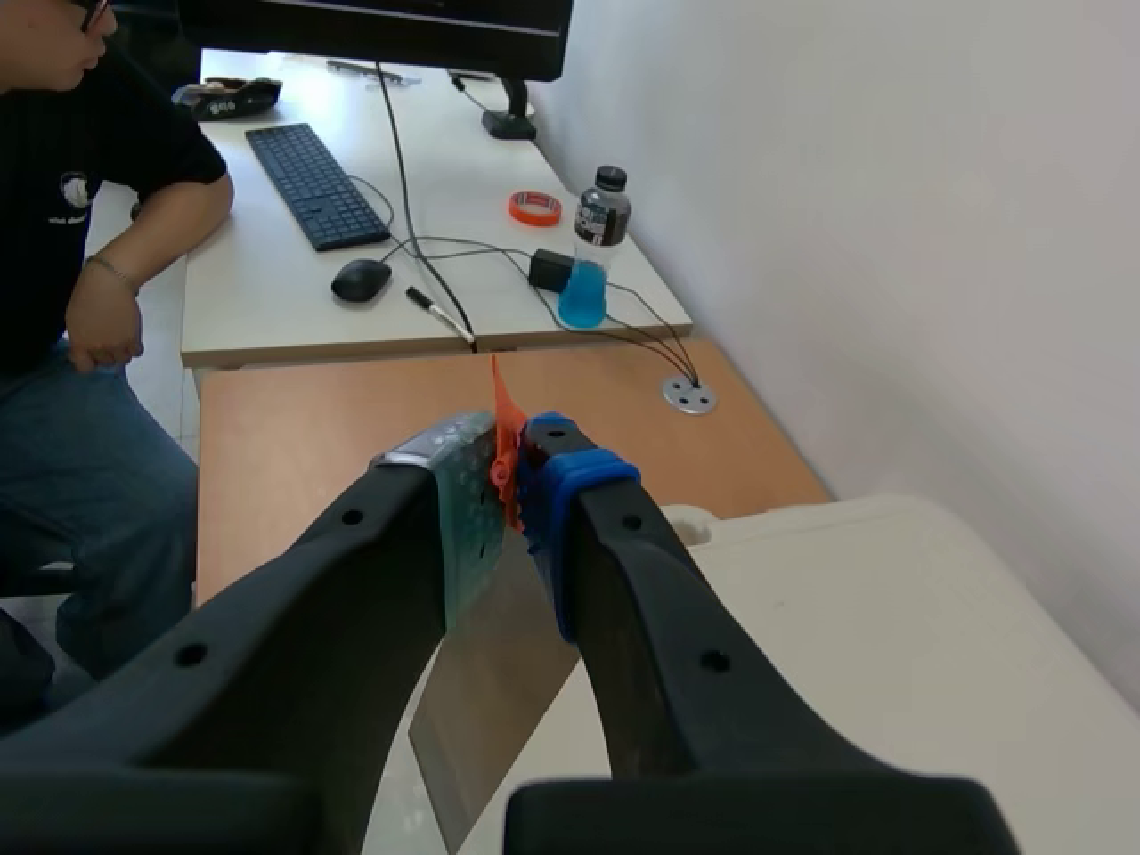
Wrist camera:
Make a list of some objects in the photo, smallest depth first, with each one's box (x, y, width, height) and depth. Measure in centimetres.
- brown flat panel: [198, 342, 630, 511], 75.0 cm
- plastic bottle: [558, 166, 74, 164], 87.6 cm
- black computer mouse: [331, 260, 61, 43], 93.3 cm
- black power adapter: [527, 249, 47, 45], 101.7 cm
- black keyboard: [246, 125, 144, 126], 110.6 cm
- red tape roll: [509, 191, 54, 37], 119.6 cm

